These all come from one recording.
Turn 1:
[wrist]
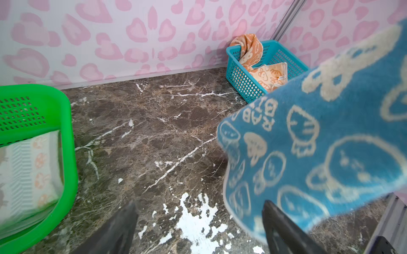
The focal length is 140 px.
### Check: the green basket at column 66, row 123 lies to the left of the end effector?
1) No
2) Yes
2

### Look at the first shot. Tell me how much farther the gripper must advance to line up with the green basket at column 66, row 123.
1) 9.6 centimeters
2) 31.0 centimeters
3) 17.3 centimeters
3

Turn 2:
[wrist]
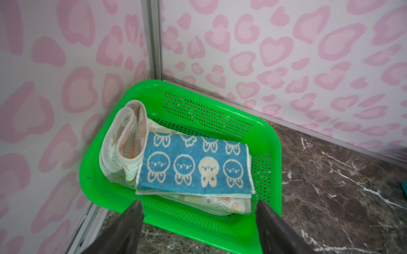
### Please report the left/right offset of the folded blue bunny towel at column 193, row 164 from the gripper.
Left by 0.7 centimeters.

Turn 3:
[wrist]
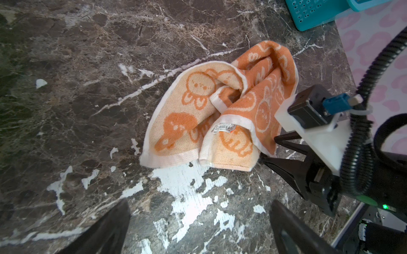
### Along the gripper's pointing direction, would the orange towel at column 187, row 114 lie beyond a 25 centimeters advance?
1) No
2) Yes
1

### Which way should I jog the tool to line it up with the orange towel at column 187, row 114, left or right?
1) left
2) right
1

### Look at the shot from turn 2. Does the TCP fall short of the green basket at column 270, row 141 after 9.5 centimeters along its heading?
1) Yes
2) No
1

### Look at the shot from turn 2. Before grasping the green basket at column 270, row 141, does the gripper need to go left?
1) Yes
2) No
2

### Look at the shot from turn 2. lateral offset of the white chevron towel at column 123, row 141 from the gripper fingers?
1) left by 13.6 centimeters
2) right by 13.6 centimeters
1

